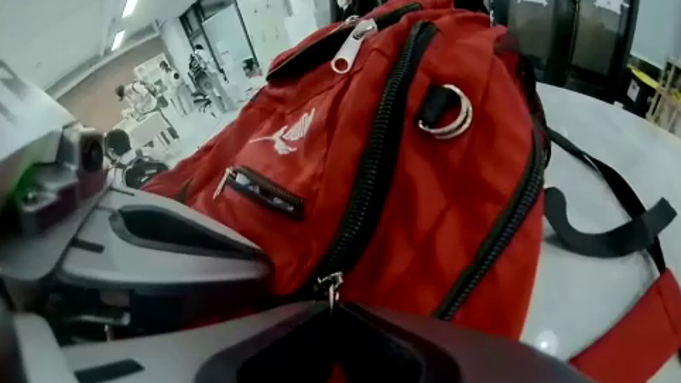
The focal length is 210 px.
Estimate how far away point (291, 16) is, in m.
2.230
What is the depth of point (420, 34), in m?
0.118
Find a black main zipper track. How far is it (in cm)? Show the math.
Location: (380, 151)
Edges: (365, 147), (396, 159)
Size in pixels = √((396 - 365)² + (159 - 147)²) = 33 px
Physical size ≈ 1.9 cm
Depth = focal length · physical size / size in pixels = 210 · 1.9 / 33 = 12.1 cm
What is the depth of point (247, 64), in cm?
394.9
